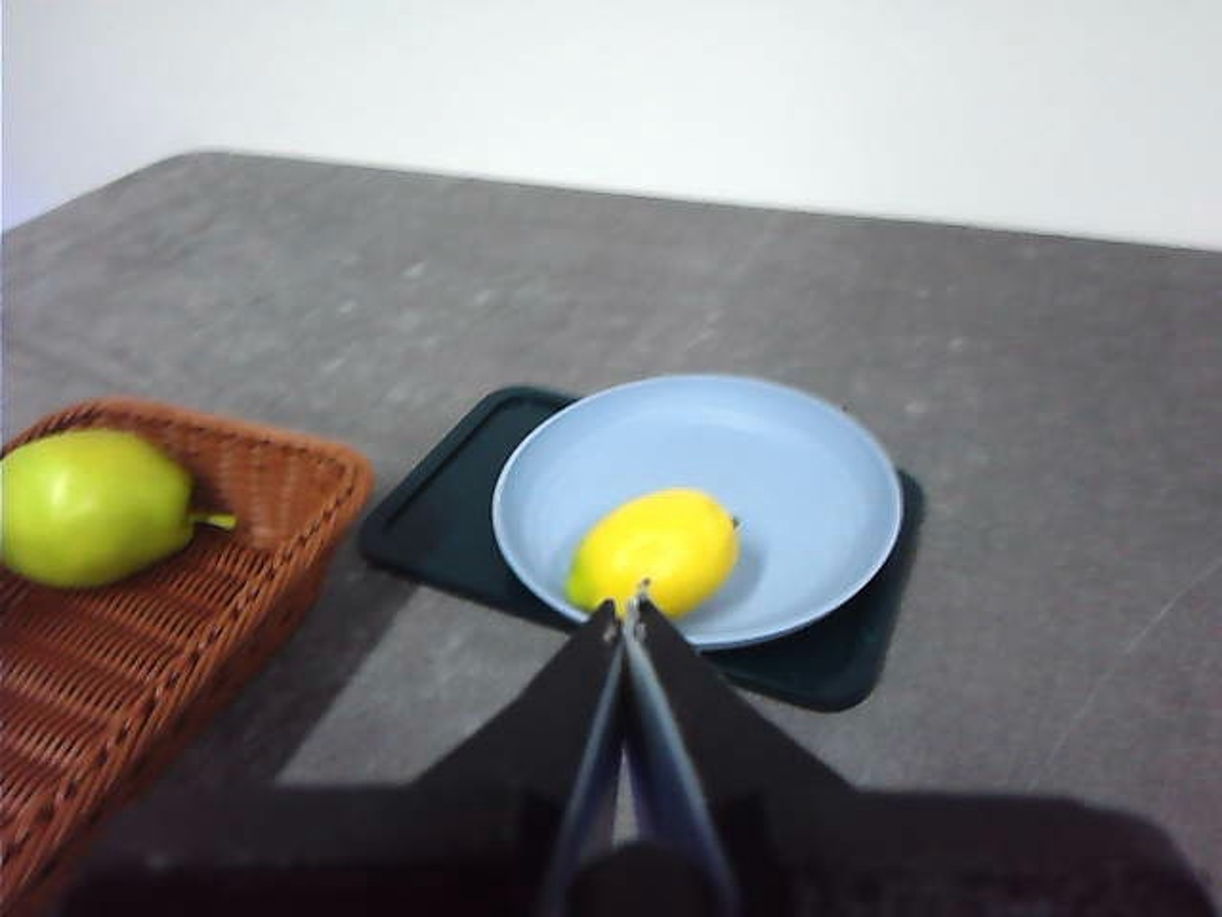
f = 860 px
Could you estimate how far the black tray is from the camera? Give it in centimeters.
Along the camera's viewing axis, the black tray is 45.8 cm out.
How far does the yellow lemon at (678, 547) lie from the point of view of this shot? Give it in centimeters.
The z-distance from the camera to the yellow lemon at (678, 547) is 36.5 cm.
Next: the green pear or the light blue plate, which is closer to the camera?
From the camera's viewpoint, the closer of the green pear and the light blue plate is the green pear.
